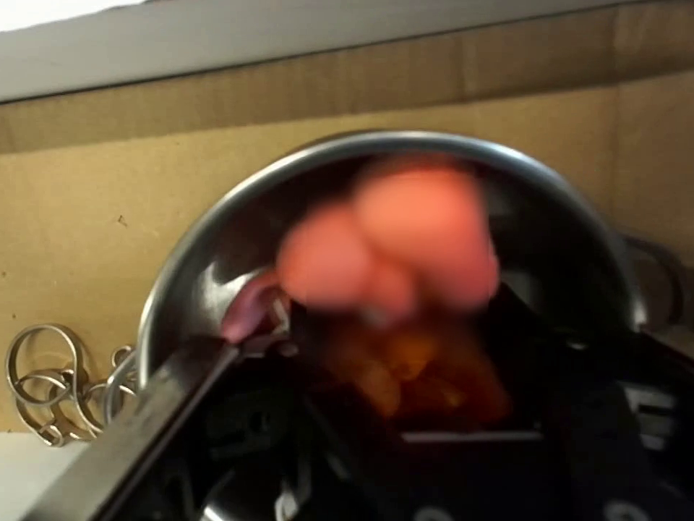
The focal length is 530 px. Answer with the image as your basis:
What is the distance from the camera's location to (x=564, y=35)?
0.498 feet

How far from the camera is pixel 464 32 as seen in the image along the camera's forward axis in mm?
158

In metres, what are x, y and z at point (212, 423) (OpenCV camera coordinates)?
(-0.026, 0.032, 0.102)

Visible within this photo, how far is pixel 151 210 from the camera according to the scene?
0.200 metres

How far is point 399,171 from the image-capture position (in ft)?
0.446

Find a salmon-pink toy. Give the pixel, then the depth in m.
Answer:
[426, 224], 0.132 m

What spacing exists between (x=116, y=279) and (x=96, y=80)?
0.258ft

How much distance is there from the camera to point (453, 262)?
133 millimetres

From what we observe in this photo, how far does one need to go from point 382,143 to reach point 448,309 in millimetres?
45

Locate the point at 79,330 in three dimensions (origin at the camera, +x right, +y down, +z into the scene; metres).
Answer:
(-0.116, 0.030, 0.223)

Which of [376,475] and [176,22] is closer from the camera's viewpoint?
[376,475]

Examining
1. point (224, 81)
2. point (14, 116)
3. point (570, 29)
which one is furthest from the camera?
point (14, 116)

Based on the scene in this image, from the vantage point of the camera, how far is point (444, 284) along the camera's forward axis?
0.440 ft

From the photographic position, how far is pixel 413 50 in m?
0.163

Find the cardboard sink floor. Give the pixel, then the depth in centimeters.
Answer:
(56, 231), 21.2 centimeters

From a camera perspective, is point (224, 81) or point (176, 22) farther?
point (224, 81)

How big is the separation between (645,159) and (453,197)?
64 mm

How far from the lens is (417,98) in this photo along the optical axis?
16.6 centimetres

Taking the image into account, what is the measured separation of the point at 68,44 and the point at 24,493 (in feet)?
0.564
